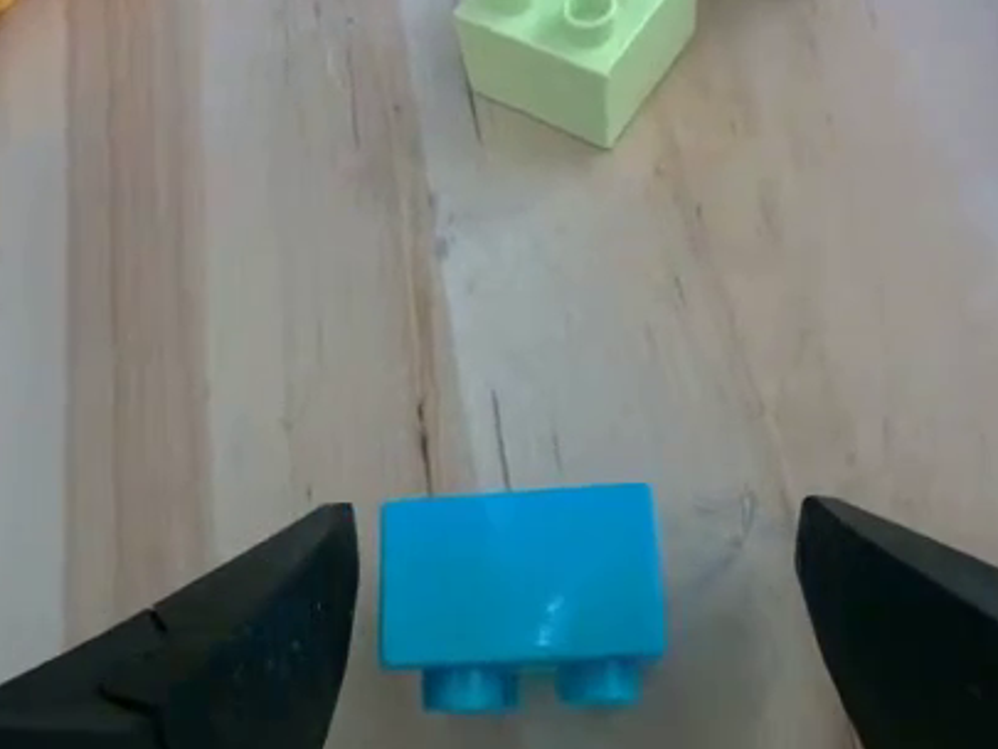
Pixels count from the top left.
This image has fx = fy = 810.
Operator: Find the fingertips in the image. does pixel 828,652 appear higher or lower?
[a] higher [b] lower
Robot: b
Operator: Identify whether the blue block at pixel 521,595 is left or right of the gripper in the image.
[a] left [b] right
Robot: a
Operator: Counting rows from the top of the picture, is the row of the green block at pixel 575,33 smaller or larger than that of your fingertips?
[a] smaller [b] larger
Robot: a
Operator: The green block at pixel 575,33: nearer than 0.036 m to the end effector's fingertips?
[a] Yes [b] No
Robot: b
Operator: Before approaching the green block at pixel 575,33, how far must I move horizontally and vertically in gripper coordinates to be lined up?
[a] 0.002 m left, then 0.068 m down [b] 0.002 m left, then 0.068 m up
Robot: b
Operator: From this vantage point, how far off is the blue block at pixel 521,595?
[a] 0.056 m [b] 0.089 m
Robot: b
